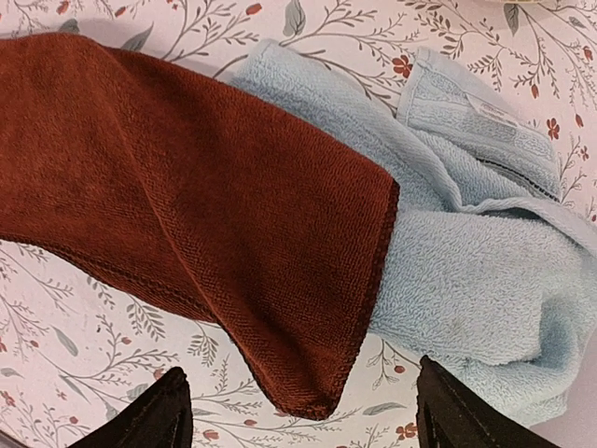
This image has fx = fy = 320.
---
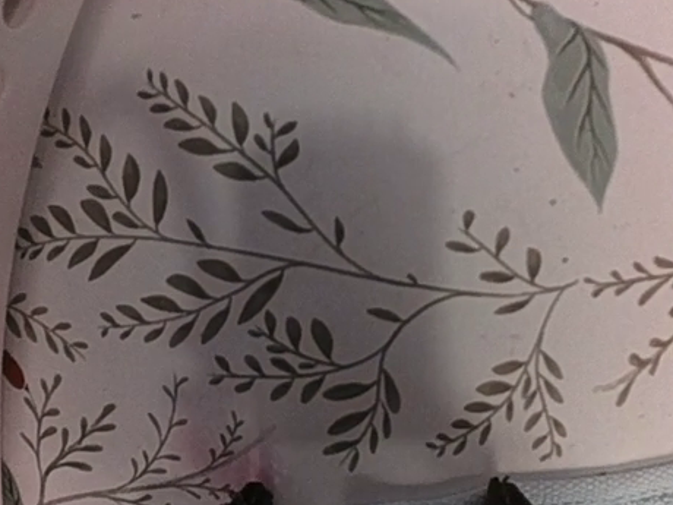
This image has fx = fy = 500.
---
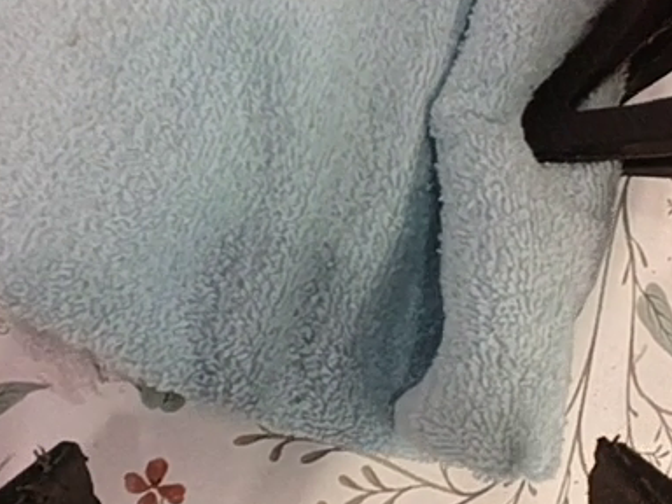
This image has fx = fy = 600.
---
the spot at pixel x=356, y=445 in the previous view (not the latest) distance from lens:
0.094 meters
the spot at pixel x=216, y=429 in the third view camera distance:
0.142 meters
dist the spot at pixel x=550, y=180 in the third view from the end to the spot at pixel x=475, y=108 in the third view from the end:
0.058 meters
